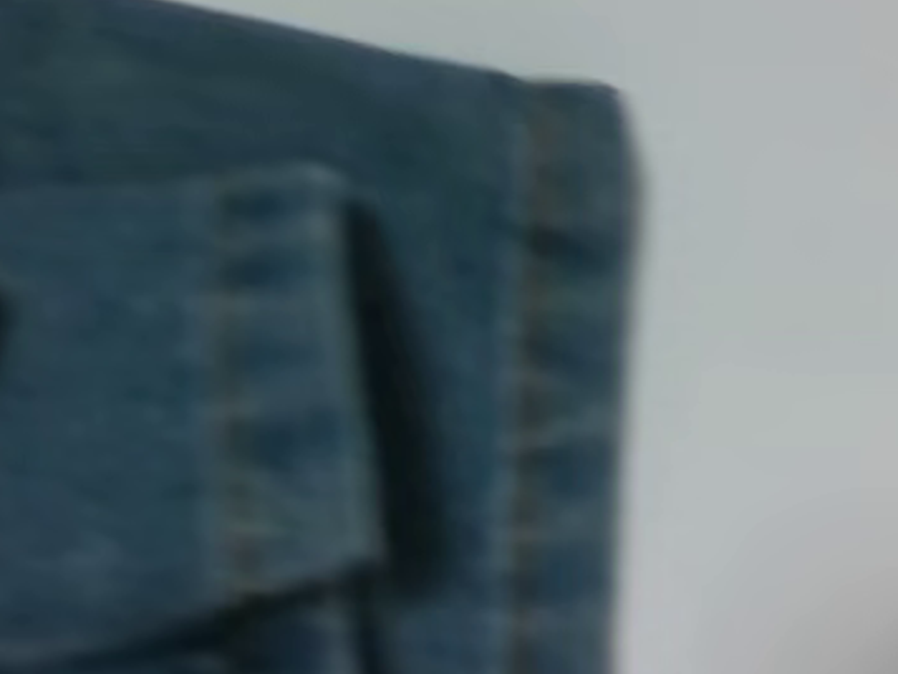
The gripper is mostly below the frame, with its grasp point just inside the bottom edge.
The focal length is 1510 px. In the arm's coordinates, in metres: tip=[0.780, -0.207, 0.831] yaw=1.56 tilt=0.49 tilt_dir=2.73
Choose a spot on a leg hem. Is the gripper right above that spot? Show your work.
Leg hem: at (291, 460)
Going straight down, the gripper lands at: (281, 520)
Gap right in the picture ≈ 0.001 m
Gap up in the picture ≈ 0.008 m
Picture right, in the arm's axes = (cos(yaw), sin(yaw)) = (cos(1.56), sin(1.56)) = (0.011, 1.000)
Picture up, in the arm's axes = (-sin(yaw), cos(yaw)) = (-1.000, 0.011)
Move = gap right * picture right + gap up * picture up = 0.001 * (0.011, 1.000) + 0.008 * (-1.000, 0.011) = (-0.008, 0.001) m
New position = tip + move = (0.780, -0.207) + (-0.008, 0.001) = (0.772, -0.206) m
Distance to move = sqrt((-0.008)^2 + 0.001^2) = 0.008 m
Lined up (within 0.02 m)? 0.008 < 0.02, so yes
